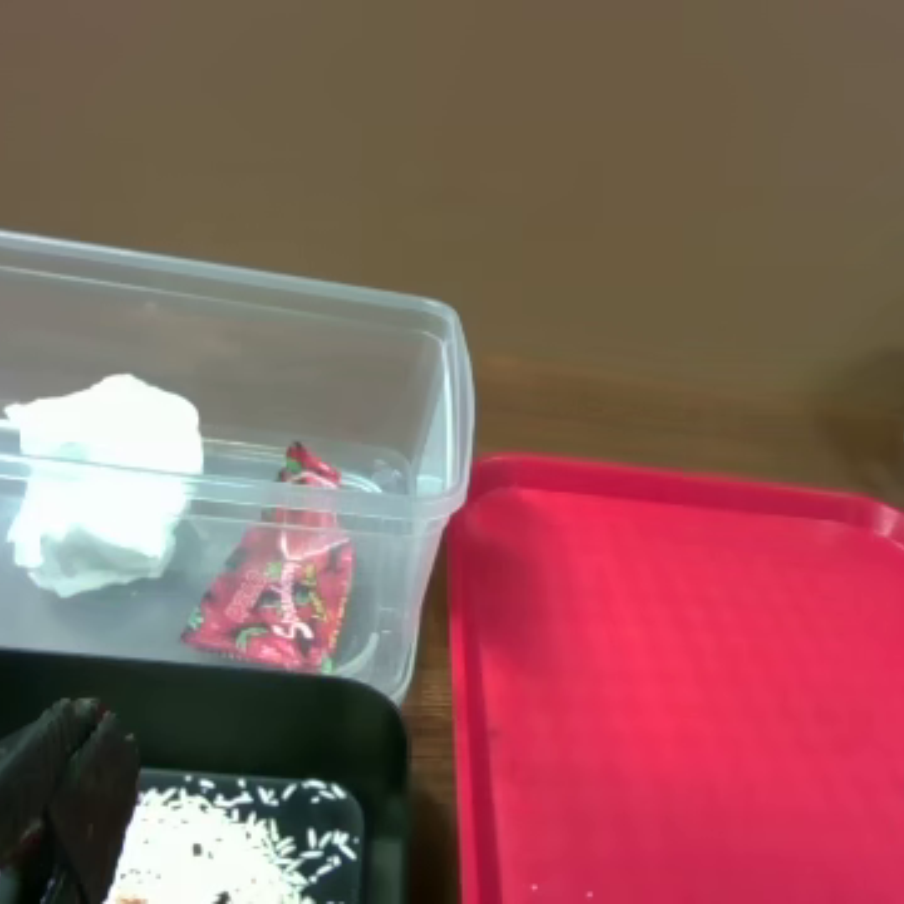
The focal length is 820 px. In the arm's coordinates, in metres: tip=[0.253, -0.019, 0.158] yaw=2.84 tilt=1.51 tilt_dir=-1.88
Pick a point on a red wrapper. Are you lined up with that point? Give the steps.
Red wrapper: pixel (267, 618)
Where the gripper would land if lowered straight down: below the picture
Offset right in the picture ≈ -0.071 m
Offset up in the picture ≈ 0.179 m
Picture right, in the arm's axes = (cos(yaw), sin(yaw)) = (cos(2.84), sin(2.84)) = (-0.955, 0.297)
Picture up, in the arm's axes = (-sin(yaw), cos(yaw)) = (-0.297, -0.955)
Move = offset right * picture right + offset up * picture up = -0.071 * (-0.955, 0.297) + 0.179 * (-0.297, -0.955) = (0.015, -0.192) m
Target = tip + move = (0.253, -0.019) + (0.015, -0.192) = (0.268, -0.211) m
Length of the move = sqrt(0.015^2 + (-0.192)^2) = 0.193 m
Lined up (within 0.02 m)? 0.193 >= 0.02, so no
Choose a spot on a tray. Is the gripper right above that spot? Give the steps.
Tray: pixel (714, 629)
Where the gripper would land if lowered straight down: below the picture
Offset right in the picture ≈ 0.127 m
Offset up in the picture ≈ 0.234 m
Picture right, in the arm's axes = (cos(yaw), sin(yaw)) = (cos(2.84), sin(2.84)) = (-0.955, 0.297)
Picture up, in the arm's axes = (-sin(yaw), cos(yaw)) = (-0.297, -0.955)
Move = offset right * picture right + offset up * picture up = 0.127 * (-0.955, 0.297) + 0.234 * (-0.297, -0.955) = (-0.191, -0.186) m
Target = tip + move = (0.253, -0.019) + (-0.191, -0.186) = (0.062, -0.205) m
Length of the move = sqrt((-0.191)^2 + (-0.186)^2) = 0.267 m
Lined up (within 0.02 m)? 0.267 >= 0.02, so no
